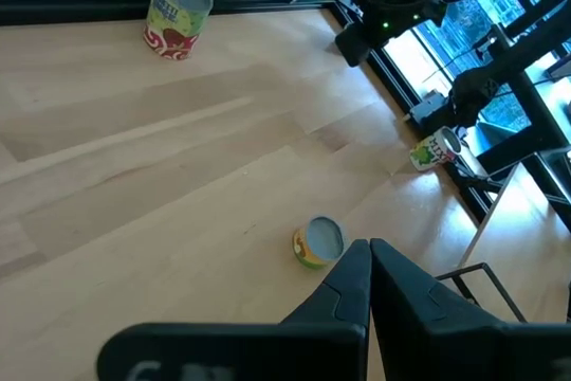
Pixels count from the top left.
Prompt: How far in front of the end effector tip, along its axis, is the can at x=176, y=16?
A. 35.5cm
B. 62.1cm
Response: A. 35.5cm

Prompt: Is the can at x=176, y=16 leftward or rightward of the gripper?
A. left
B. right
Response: A. left

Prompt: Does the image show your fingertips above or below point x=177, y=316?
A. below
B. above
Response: B. above

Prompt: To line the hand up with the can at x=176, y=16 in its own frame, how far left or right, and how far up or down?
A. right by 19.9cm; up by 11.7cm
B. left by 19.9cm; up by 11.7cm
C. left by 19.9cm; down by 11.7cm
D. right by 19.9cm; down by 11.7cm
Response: B. left by 19.9cm; up by 11.7cm

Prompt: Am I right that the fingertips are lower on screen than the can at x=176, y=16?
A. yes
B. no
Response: A. yes

